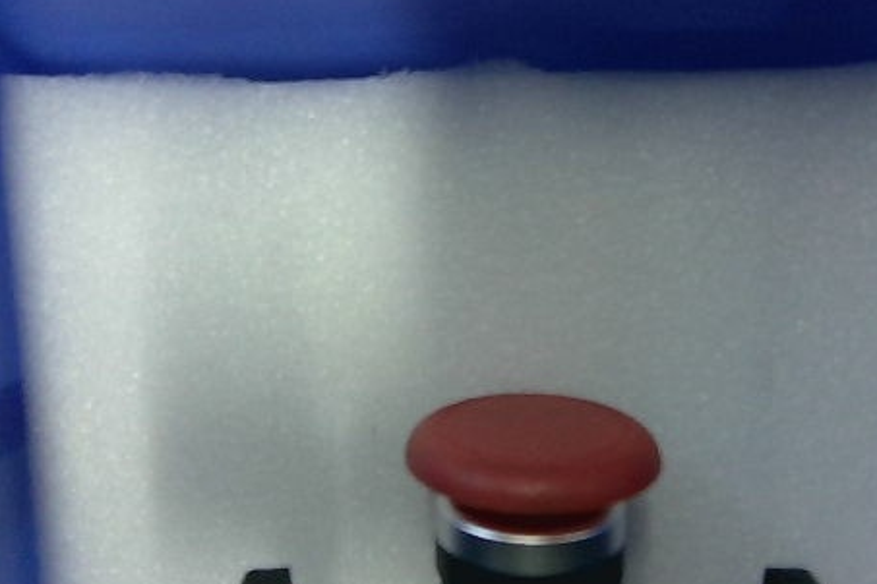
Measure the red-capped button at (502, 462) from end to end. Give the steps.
True span ≈ 3.8 cm
Edge pixels: (407, 462), (659, 462)
Span in the image = 659 - 407 = 252 px
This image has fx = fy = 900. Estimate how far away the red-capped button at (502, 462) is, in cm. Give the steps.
Distance = focal length * true span / span in the image = 900 * 3.8 / 252 = 13.6 cm
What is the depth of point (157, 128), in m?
0.152
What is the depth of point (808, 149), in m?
0.152
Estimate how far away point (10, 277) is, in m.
0.153
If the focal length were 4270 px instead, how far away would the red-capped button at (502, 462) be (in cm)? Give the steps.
Distance = focal length * true span / span in the image = 4270 * 3.8 / 252 = 64.4 cm
